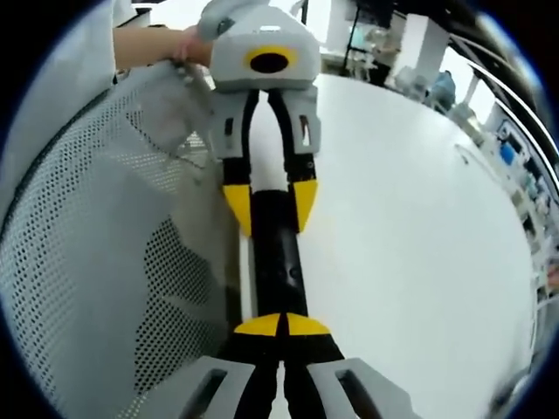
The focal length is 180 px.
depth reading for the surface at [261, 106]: 12.2 inches
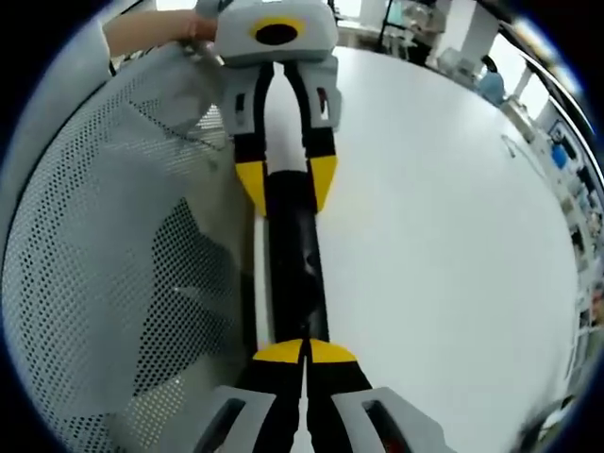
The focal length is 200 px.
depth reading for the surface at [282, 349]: 3.6 inches
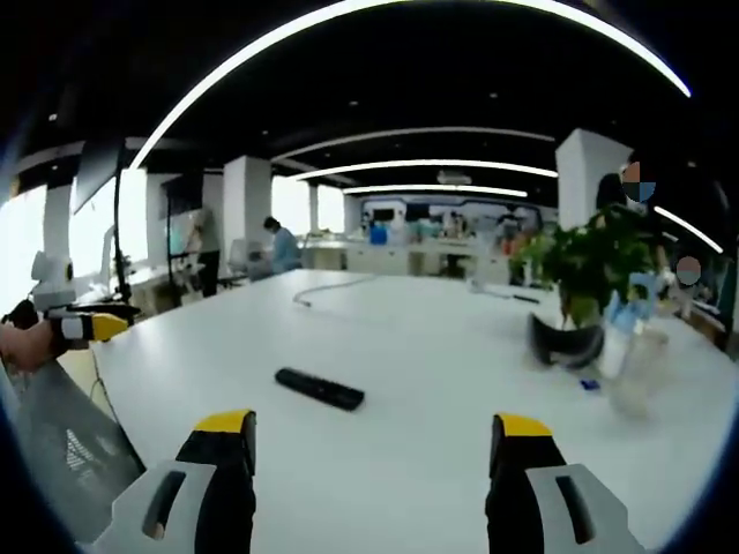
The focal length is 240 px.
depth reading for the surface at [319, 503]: 6.5 inches
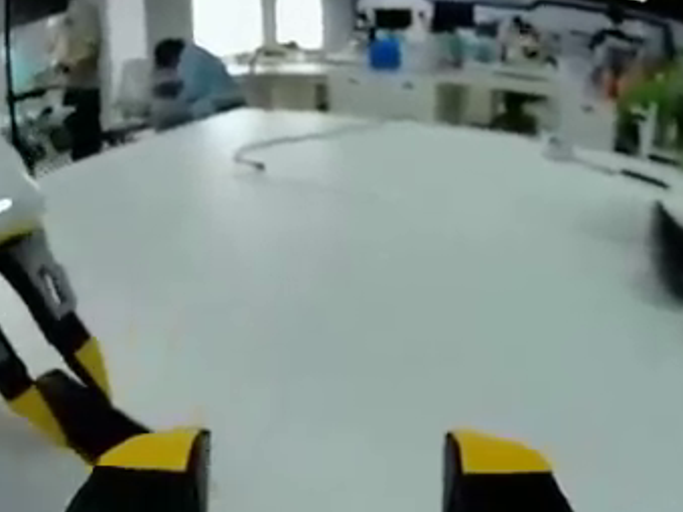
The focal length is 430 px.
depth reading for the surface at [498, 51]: 147.9 inches
